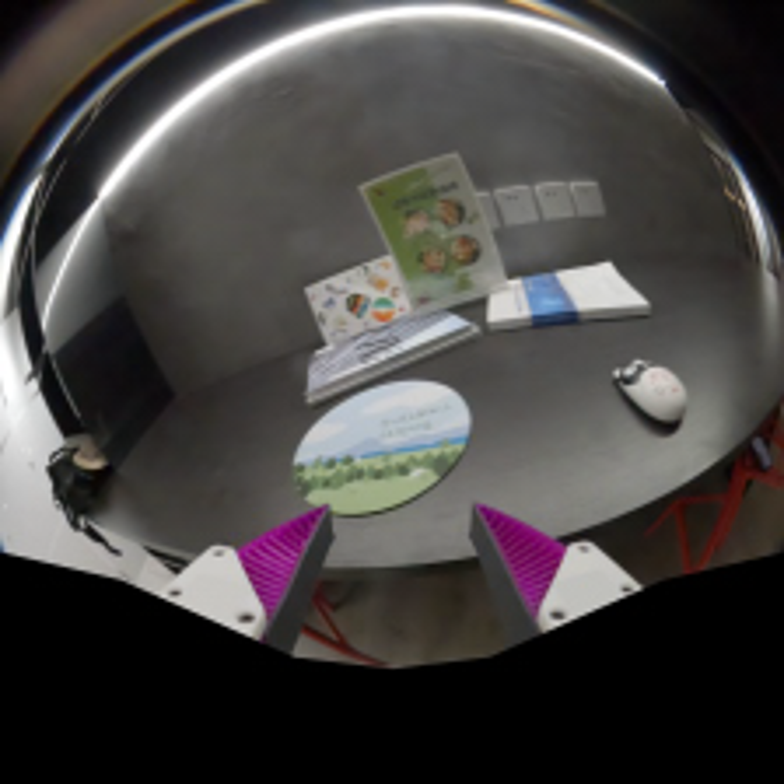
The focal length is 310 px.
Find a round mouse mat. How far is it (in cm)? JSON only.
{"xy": [383, 446], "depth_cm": 33.5}
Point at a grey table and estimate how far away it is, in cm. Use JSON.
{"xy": [211, 414], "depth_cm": 64.3}
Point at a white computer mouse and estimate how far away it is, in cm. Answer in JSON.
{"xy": [652, 390], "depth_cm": 21.0}
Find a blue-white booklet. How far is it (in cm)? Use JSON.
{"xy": [568, 299], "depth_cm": 44.9}
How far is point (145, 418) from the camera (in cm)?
105.6
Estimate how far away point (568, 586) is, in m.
0.07
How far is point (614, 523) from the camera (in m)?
0.17
